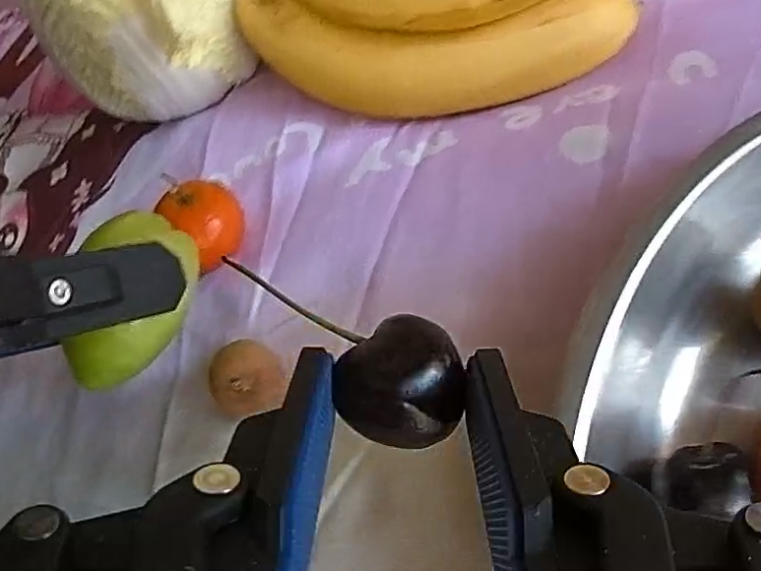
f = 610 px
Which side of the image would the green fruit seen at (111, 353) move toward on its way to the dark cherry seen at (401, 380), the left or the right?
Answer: Right.
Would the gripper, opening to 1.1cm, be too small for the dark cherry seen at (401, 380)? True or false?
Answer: True.
